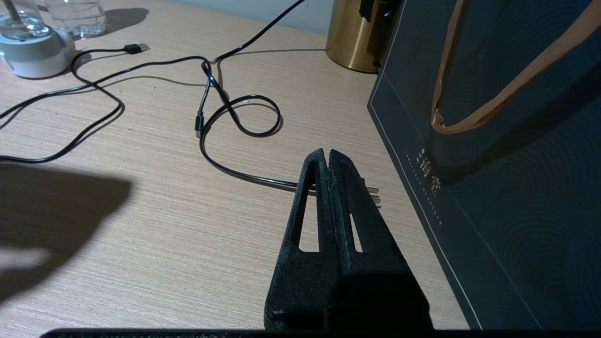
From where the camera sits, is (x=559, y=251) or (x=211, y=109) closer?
(x=559, y=251)

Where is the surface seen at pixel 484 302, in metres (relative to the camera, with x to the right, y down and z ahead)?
(0.128, 0.093, 0.211)

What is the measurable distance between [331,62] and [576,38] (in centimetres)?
37.8

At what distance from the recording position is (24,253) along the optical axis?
216 millimetres

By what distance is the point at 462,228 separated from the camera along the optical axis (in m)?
0.234

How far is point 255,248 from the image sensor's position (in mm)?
243

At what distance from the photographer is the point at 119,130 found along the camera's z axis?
1.026 ft

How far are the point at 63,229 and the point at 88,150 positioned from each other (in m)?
0.090

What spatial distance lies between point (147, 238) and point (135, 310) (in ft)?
0.179

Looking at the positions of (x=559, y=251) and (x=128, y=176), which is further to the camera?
(x=128, y=176)

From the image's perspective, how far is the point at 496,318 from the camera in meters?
0.201

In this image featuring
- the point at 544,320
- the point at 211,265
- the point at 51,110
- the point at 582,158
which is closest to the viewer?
the point at 582,158

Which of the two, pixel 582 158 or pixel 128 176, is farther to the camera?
pixel 128 176

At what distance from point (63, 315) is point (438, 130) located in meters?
0.278

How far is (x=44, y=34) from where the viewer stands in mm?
338

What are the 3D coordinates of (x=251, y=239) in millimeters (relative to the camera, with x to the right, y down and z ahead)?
(-41, 57, 248)

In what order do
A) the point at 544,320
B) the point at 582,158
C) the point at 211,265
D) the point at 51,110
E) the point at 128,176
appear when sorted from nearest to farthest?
the point at 582,158 < the point at 544,320 < the point at 211,265 < the point at 128,176 < the point at 51,110

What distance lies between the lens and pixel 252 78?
0.413 m

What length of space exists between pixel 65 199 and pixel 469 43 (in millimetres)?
336

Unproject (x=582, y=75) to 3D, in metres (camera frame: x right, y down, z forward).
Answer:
(0.135, -0.045, 0.144)

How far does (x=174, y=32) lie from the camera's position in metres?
0.471

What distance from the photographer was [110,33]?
44.5cm

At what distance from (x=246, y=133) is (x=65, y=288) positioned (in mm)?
203
